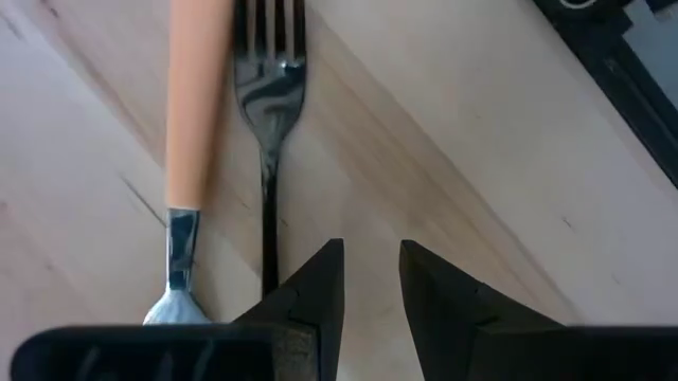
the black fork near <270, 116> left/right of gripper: left
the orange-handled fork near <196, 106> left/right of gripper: left
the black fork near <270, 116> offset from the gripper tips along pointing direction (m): 0.016
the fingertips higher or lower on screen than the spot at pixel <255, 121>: lower
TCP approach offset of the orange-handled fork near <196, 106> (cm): 1.0
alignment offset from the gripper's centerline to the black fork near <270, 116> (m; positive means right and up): -0.033, 0.041
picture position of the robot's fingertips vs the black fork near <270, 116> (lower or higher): lower
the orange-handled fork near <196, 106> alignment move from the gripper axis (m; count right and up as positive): -0.054, 0.045
